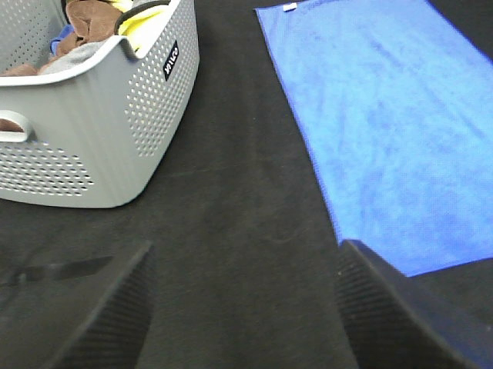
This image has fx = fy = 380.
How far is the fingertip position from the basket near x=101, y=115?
267 millimetres

